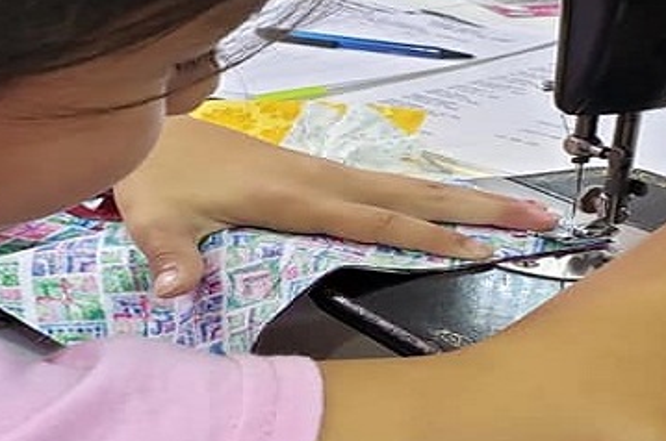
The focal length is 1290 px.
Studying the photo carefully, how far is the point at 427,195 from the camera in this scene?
68cm

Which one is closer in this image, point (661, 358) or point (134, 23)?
point (134, 23)

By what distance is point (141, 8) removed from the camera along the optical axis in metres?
0.39

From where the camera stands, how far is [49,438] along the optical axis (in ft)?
1.22

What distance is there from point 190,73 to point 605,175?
316mm

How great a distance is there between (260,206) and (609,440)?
0.83ft

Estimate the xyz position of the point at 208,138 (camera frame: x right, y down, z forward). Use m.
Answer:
(-0.07, -0.05, 0.70)

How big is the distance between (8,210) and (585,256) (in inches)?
12.3

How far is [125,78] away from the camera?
1.41 feet

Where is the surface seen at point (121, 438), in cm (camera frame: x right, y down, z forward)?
(-6, 6, 38)

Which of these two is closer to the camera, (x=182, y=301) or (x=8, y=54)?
(x=8, y=54)

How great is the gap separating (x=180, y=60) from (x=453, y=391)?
0.47 feet

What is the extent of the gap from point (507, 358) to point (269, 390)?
0.10 m

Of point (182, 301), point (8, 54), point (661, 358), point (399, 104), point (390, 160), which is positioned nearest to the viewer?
point (8, 54)

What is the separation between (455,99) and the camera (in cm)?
102

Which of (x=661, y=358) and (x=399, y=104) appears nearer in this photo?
(x=661, y=358)

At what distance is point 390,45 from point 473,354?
722 millimetres

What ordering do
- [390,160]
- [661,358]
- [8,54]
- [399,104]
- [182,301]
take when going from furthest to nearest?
1. [399,104]
2. [390,160]
3. [182,301]
4. [661,358]
5. [8,54]

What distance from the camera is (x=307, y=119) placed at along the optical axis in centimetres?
86

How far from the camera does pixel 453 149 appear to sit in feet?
2.92

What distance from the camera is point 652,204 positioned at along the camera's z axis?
77 cm

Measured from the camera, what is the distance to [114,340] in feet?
1.37

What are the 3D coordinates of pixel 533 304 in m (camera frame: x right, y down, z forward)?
(0.10, 0.04, 0.62)
